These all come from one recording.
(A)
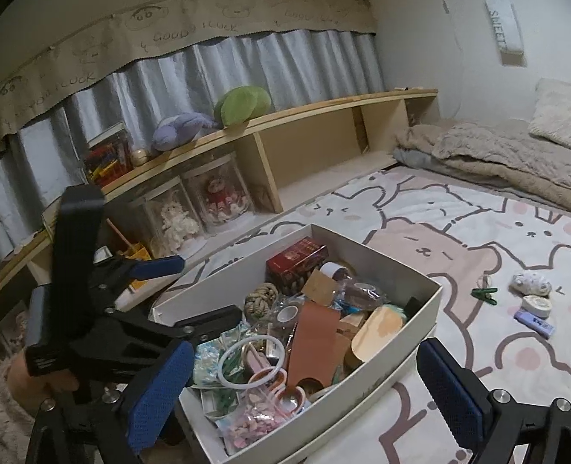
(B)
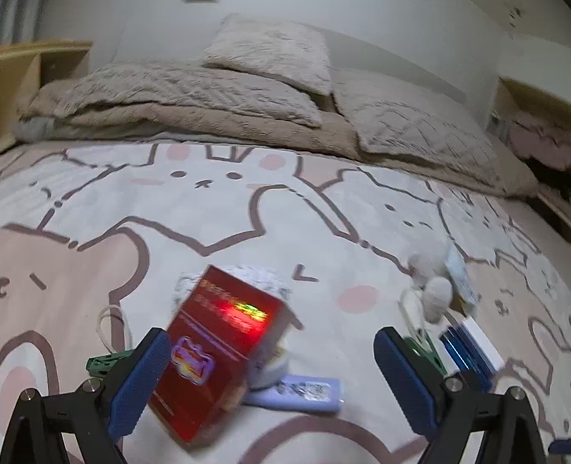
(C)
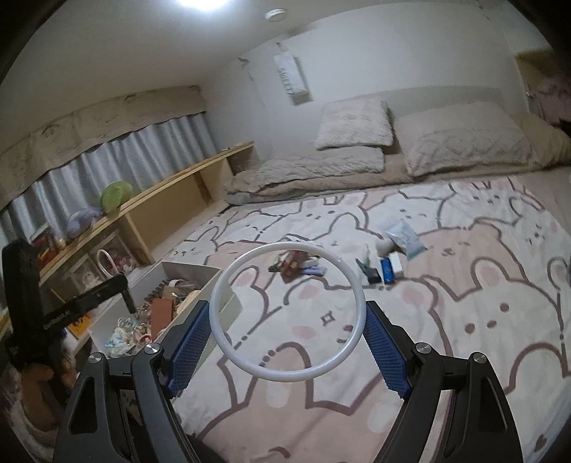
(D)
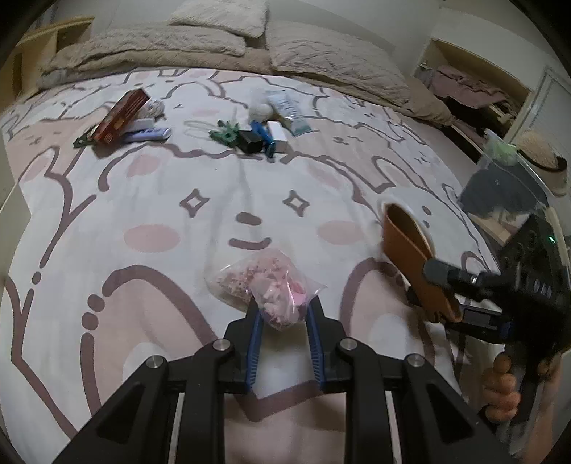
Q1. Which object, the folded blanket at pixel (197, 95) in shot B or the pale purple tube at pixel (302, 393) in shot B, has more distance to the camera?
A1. The folded blanket

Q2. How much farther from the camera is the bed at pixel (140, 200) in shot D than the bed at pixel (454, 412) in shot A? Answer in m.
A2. 0.109 meters

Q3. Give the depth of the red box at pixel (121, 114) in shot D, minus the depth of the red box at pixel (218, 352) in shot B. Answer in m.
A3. 0.082 meters

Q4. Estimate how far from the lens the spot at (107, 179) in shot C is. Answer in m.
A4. 0.816 meters

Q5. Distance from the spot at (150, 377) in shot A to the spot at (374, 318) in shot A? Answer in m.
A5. 0.250 meters

